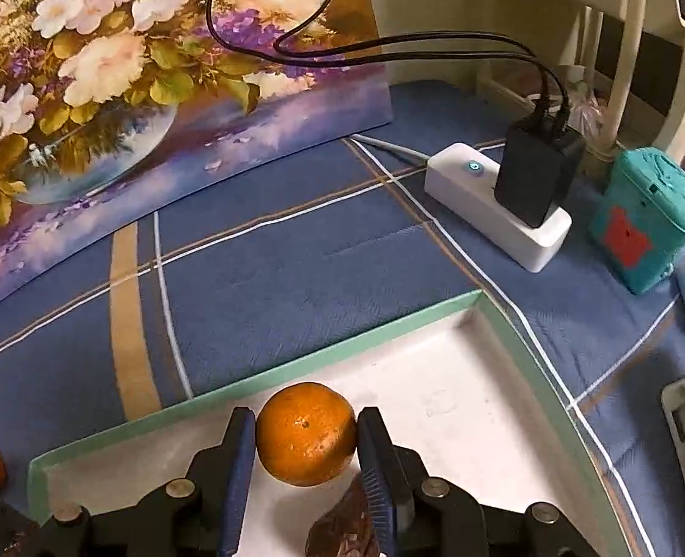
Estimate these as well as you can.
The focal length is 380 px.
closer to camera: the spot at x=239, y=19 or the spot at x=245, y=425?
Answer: The spot at x=245, y=425
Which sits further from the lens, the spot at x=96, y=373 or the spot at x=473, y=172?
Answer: The spot at x=473, y=172
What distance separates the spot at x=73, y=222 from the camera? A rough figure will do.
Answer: 0.28 m
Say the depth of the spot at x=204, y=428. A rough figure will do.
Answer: 0.18 m
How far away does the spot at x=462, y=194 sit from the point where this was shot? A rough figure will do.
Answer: 0.26 m
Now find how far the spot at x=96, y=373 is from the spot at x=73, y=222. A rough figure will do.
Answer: 0.16 m
